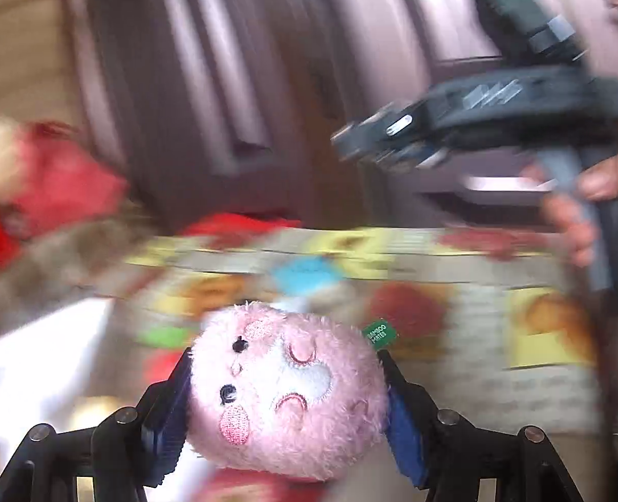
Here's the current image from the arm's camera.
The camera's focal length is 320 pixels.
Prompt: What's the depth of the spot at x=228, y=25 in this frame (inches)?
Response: 26.0

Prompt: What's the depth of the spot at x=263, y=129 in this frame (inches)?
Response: 30.2

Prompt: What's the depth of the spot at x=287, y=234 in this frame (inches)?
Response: 19.9

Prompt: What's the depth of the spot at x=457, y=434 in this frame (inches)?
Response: 2.6

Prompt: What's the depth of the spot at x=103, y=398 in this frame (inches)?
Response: 6.4

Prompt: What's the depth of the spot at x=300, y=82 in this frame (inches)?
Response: 20.4

